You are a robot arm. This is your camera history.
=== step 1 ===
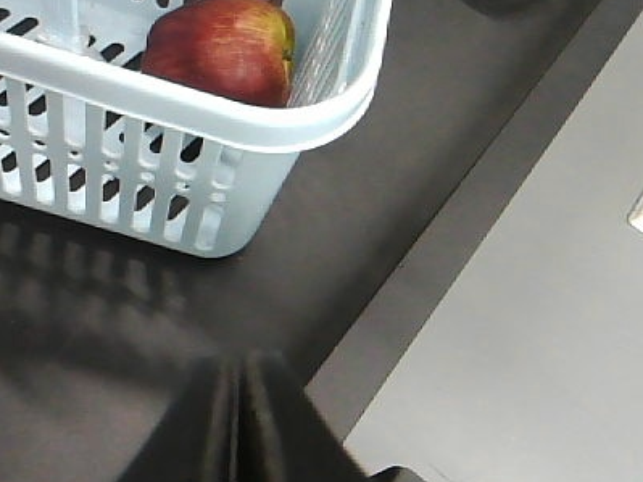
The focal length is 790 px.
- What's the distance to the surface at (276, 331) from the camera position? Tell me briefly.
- The depth is 403 mm.
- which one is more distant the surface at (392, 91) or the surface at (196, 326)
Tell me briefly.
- The surface at (392, 91) is farther.
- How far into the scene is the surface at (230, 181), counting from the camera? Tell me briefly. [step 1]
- Its depth is about 342 mm.
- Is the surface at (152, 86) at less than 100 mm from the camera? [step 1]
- No.
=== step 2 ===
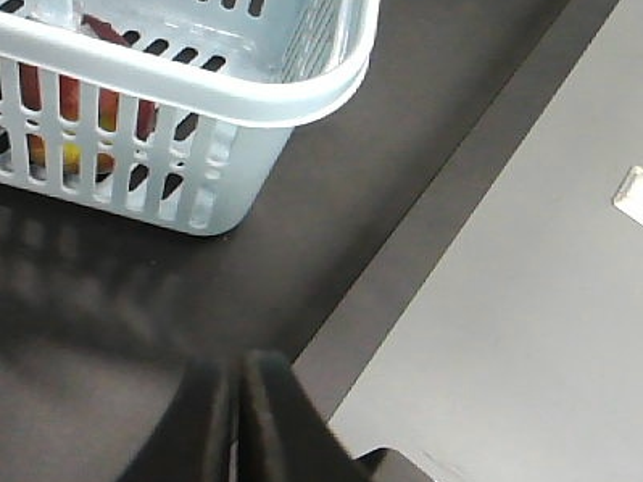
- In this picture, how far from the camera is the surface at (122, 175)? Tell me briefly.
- It's roughly 356 mm from the lens.
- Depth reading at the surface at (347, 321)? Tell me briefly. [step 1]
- It's roughly 417 mm from the lens.
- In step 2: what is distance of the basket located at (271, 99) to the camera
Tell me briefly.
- That's 281 mm.
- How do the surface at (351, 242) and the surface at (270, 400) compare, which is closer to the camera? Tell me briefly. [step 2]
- The nearer one is the surface at (270, 400).
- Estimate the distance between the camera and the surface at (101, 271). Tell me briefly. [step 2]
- Somewhere near 387 mm.
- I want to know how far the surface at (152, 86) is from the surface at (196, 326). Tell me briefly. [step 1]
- About 157 mm.
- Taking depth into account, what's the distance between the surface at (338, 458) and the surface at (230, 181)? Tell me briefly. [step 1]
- Roughly 263 mm in a straight line.
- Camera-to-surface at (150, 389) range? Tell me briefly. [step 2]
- Its depth is about 367 mm.
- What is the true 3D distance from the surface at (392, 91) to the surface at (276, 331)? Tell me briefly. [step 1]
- Roughly 190 mm.
